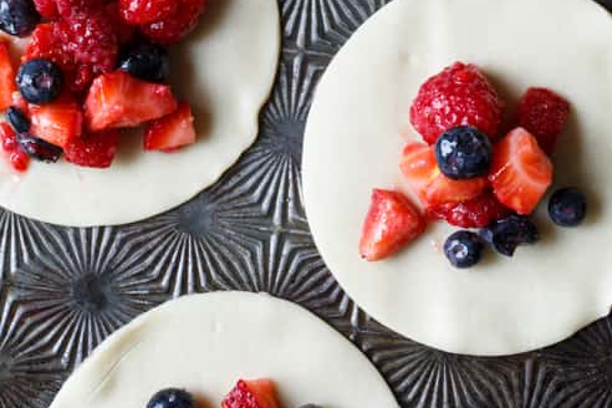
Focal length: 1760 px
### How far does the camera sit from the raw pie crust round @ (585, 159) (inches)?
19.9 inches

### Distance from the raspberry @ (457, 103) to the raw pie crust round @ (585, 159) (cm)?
4.5 centimetres

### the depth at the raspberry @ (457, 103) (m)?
0.485 metres

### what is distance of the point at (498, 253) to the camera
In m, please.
0.502 metres

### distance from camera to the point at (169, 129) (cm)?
50.0 centimetres

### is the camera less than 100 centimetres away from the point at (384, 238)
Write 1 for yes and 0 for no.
1

